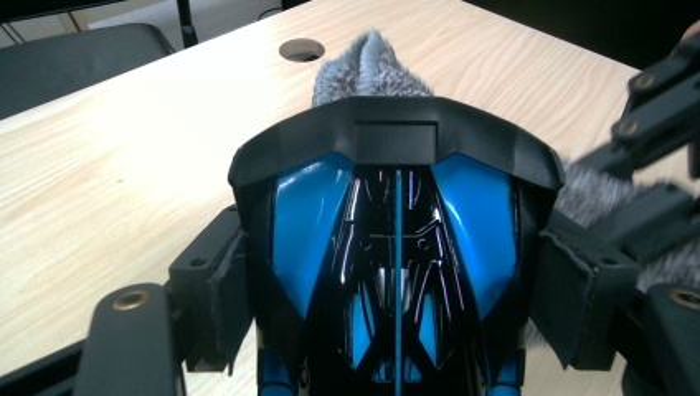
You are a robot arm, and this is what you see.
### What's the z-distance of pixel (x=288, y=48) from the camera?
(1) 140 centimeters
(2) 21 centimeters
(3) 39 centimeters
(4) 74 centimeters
(3) 39 centimeters

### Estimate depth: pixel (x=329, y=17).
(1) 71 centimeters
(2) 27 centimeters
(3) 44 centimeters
(3) 44 centimeters

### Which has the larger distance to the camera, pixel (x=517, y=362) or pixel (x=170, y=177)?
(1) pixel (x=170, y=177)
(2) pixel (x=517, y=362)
(1) pixel (x=170, y=177)

